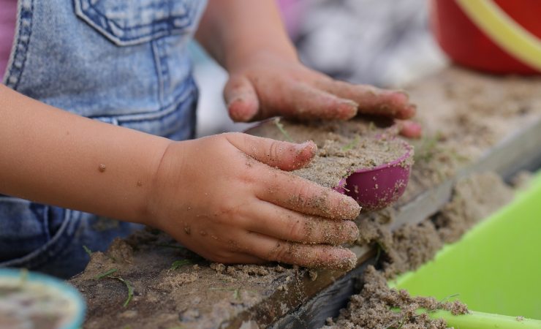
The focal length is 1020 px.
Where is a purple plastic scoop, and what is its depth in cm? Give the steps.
Pixel: (372, 178)
Edges: (246, 132), (404, 188)
Size in the image = √((404 - 246)² + (188 - 132)²) = 168 px
True size ≈ 8.8 cm
Distance from the camera = focal length · true size / size in the image = 1020 · 8.8 / 168 = 53.4 cm
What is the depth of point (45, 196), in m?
0.517
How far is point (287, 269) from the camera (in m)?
0.512
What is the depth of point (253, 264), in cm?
51.3
